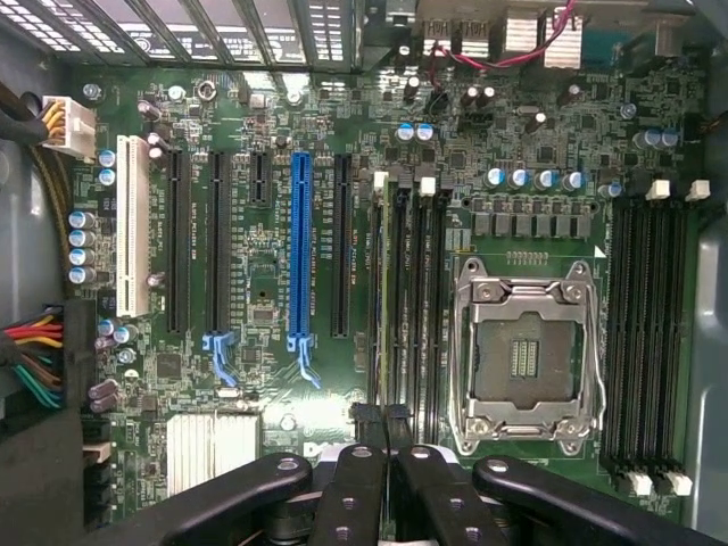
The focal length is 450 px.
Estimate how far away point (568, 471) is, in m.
0.238
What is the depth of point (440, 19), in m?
0.206
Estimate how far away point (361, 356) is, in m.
0.232
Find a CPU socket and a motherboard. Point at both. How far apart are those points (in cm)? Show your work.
CPU socket: pixel (527, 381), depth ≈ 23.2 cm
Motherboard: pixel (320, 245), depth ≈ 22.9 cm
Gap across the image ≈ 12.8 cm
Depth gap = 23.2 - 22.9 = 0.3 cm
Distance = √(gap across the image² + depth gap²) = √(12.8² + 0.3²) = 12.8 cm
